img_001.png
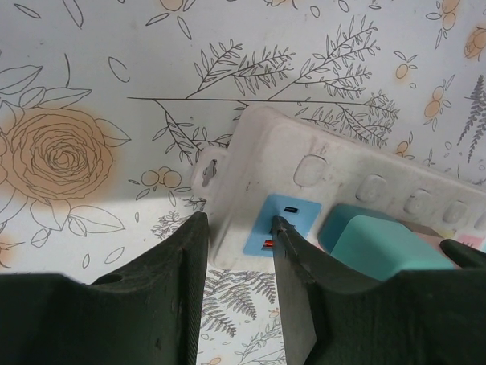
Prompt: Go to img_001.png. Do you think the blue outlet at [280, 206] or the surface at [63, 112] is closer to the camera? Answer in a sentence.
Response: The surface at [63, 112] is nearer.

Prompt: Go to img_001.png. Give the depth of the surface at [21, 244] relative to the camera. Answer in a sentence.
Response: I'd estimate 0.137 m.

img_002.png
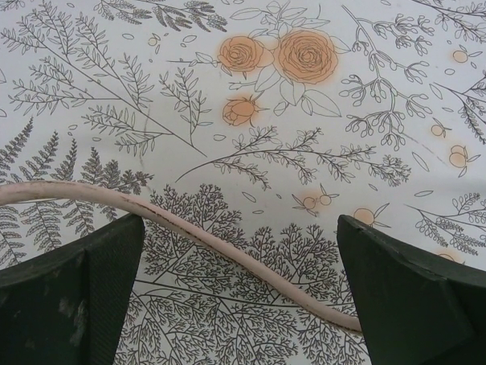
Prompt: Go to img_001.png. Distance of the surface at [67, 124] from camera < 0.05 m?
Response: No

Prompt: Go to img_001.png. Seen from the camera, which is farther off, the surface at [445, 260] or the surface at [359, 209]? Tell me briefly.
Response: The surface at [359, 209], I'd say.

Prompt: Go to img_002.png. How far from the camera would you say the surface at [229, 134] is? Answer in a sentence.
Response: I'd say 0.185 m.

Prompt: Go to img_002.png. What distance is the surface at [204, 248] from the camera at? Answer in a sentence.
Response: The depth is 0.169 m.

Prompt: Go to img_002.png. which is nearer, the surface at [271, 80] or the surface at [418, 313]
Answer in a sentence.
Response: It's the surface at [418, 313].

